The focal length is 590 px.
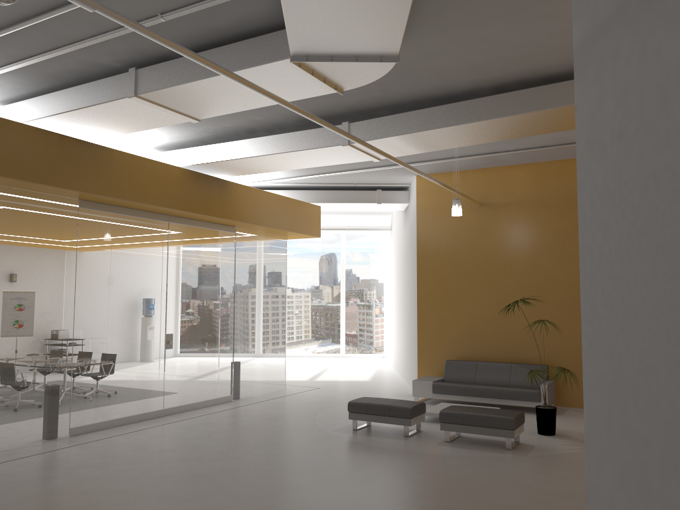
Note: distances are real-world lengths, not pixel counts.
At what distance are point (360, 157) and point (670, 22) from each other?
602 centimetres

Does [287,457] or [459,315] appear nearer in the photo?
[287,457]

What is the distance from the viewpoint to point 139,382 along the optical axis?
9.14 m

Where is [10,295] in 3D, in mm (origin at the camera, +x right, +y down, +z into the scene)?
(-4145, 505, 7404)

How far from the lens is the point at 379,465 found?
21.9 feet

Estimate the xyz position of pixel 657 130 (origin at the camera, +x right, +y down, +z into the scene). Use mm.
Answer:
(1662, -653, 3087)

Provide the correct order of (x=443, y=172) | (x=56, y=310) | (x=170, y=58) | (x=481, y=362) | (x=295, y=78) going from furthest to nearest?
(x=443, y=172), (x=481, y=362), (x=56, y=310), (x=170, y=58), (x=295, y=78)

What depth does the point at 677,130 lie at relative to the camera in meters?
2.91

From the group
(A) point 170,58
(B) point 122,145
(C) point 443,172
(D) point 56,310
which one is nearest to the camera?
(A) point 170,58

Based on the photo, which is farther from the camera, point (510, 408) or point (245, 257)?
point (245, 257)

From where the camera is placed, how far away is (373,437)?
810 cm

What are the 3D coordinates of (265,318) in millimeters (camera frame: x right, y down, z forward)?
(-1510, 1293, 12009)

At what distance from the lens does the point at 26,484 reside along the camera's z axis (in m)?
5.95

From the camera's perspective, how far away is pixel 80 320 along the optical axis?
8.27 meters

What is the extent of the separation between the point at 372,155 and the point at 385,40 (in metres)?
3.63

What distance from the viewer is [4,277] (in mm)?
7350

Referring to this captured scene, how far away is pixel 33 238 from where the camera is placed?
770cm

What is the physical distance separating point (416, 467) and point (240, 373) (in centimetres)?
539

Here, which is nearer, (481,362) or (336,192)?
(481,362)

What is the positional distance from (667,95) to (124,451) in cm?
690

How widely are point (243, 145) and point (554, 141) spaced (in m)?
5.06

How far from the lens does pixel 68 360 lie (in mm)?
8071

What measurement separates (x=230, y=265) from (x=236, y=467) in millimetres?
5112
